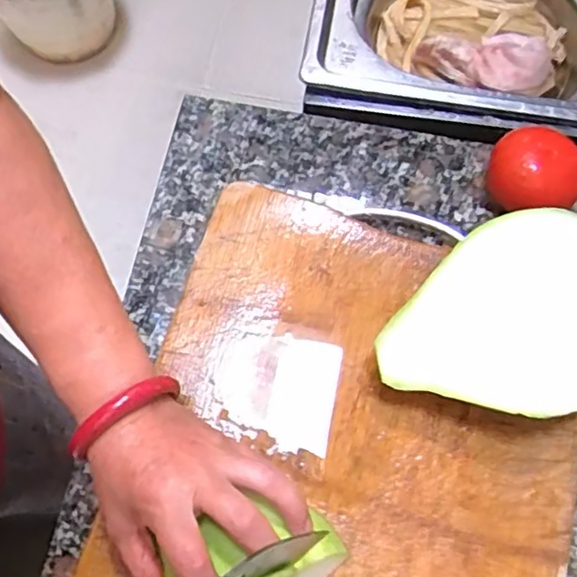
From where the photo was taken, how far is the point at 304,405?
16.86 inches

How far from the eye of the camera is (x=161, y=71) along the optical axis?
1372mm

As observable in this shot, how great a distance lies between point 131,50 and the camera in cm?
136.9

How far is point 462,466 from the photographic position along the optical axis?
41.0cm

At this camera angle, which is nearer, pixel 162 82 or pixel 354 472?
pixel 354 472

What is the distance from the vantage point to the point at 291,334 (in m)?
0.44

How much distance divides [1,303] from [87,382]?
0.221ft

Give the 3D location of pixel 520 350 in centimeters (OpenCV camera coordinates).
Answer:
(14.2, 3.8, 37.3)

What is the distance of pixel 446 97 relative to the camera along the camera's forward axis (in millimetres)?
530

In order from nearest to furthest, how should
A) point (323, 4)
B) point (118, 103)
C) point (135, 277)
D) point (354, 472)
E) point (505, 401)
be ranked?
point (505, 401) → point (354, 472) → point (135, 277) → point (323, 4) → point (118, 103)

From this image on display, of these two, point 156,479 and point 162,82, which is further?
point 162,82

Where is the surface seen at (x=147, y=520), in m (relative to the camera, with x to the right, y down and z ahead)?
(-0.075, 0.123, 0.326)

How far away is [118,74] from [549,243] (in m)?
1.22

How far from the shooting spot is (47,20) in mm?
1236

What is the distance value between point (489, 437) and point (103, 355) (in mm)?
259

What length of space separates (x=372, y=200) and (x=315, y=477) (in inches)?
8.63

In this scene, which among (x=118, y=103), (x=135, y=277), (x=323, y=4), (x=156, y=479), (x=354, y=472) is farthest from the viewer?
(x=118, y=103)

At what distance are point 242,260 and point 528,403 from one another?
22.0 centimetres

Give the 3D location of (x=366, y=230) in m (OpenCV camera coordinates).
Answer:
(0.060, -0.045, 0.465)

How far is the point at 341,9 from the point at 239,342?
35.1 cm

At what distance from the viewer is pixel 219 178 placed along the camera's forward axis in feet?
1.65

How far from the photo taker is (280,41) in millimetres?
1410

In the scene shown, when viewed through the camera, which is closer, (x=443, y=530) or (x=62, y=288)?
(x=62, y=288)
